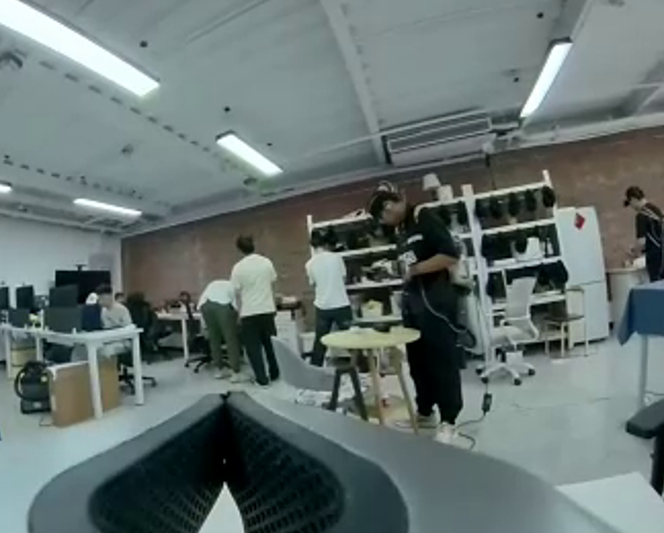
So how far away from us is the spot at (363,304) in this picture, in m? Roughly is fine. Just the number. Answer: 4.1
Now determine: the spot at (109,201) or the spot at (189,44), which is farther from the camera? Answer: spot at (109,201)
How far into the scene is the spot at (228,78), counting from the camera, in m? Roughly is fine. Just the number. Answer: 2.3
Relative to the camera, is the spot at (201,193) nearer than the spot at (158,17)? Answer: no
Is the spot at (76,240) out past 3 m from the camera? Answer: yes
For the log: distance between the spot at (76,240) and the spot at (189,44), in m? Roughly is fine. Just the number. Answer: 5.2
